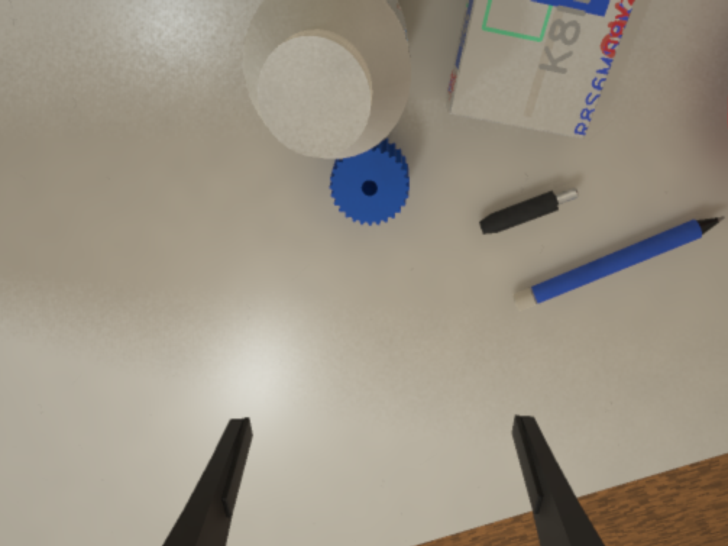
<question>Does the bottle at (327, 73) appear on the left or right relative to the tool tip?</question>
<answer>left</answer>
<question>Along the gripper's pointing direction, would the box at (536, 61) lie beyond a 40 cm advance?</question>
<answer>no</answer>
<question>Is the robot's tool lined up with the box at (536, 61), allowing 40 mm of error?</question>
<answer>no</answer>
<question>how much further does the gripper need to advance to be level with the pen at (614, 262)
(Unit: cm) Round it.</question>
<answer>approx. 16 cm</answer>
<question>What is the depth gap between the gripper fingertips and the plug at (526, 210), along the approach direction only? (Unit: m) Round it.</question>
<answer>approx. 0.16 m</answer>
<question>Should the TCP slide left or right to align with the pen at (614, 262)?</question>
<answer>right</answer>
